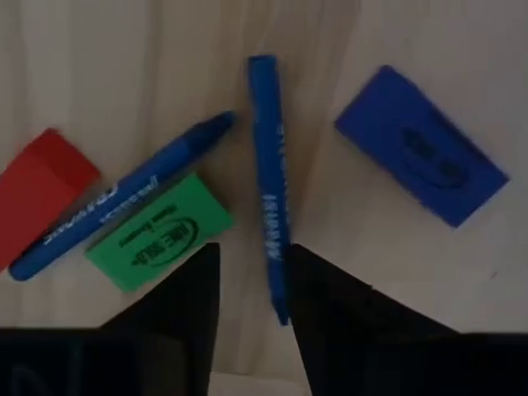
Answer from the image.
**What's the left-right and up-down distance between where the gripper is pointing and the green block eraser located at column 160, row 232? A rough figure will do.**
left: 3 cm, up: 1 cm

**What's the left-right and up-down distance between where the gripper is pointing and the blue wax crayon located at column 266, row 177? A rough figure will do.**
right: 0 cm, up: 3 cm

